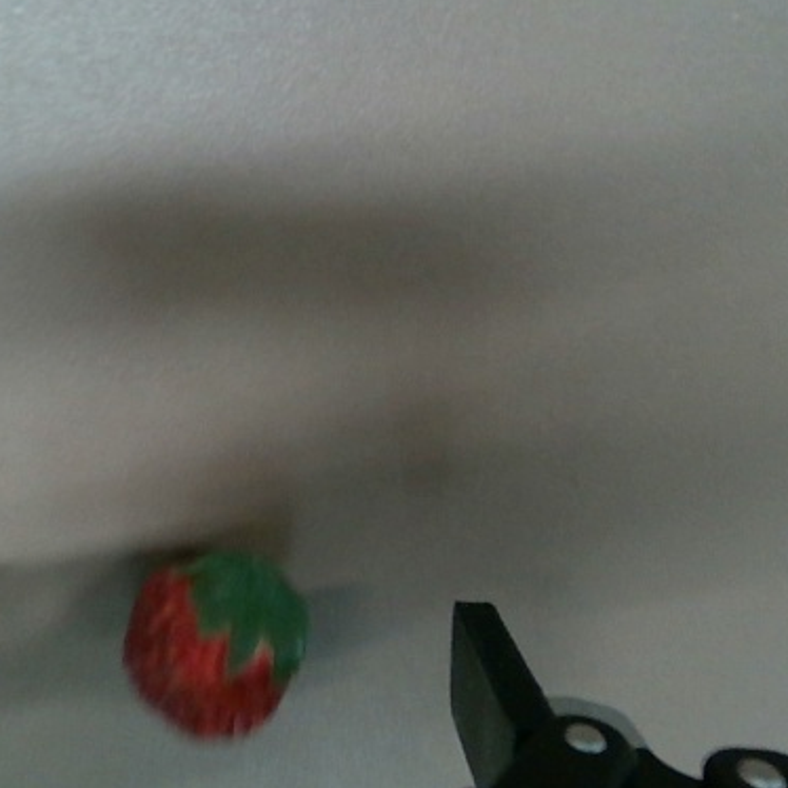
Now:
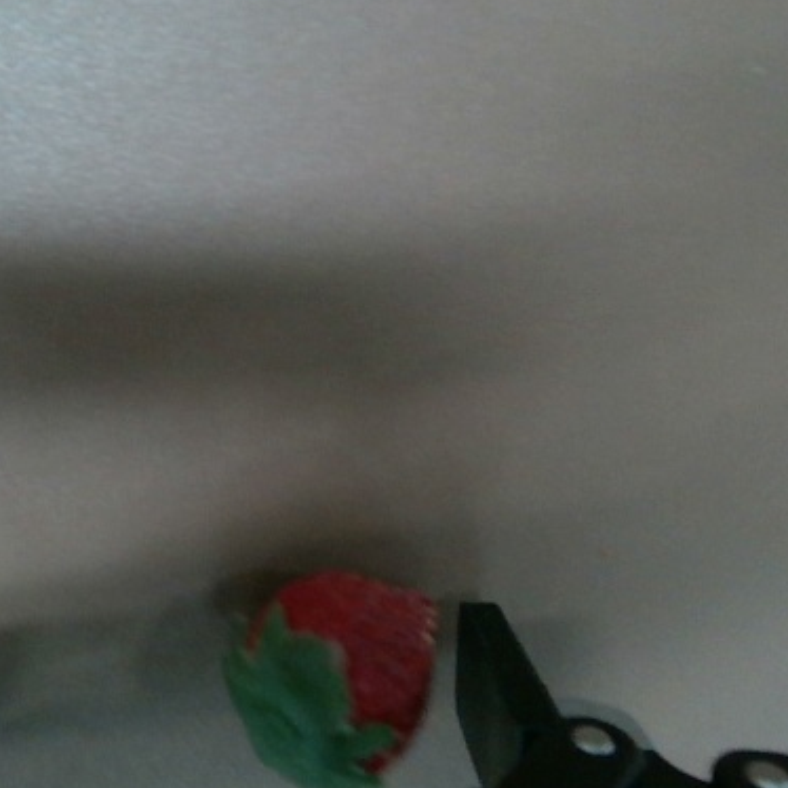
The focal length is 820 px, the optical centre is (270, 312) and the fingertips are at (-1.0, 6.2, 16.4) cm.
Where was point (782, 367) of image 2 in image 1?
[782, 308]
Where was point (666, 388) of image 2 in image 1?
[663, 328]
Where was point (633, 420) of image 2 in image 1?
[628, 358]
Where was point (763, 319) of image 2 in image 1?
[765, 259]
